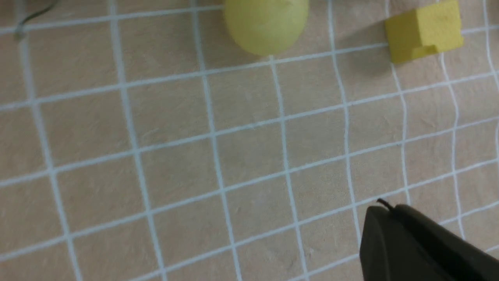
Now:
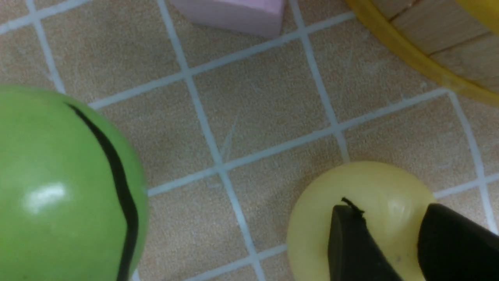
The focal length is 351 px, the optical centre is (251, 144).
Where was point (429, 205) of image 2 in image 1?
on the gripper
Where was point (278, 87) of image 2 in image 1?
out of view
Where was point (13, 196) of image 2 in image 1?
out of view
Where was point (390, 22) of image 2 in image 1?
out of view
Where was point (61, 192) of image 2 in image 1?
out of view
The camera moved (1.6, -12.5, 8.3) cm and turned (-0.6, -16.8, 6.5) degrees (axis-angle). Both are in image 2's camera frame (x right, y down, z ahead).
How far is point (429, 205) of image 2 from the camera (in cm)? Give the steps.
Same point in image 1: it moves with the camera, so can't triangulate
Estimated depth ≈ 11.2 cm
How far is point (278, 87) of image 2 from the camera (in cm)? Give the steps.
Same point in image 1: out of view, so can't triangulate
Estimated depth ≈ 13.9 cm
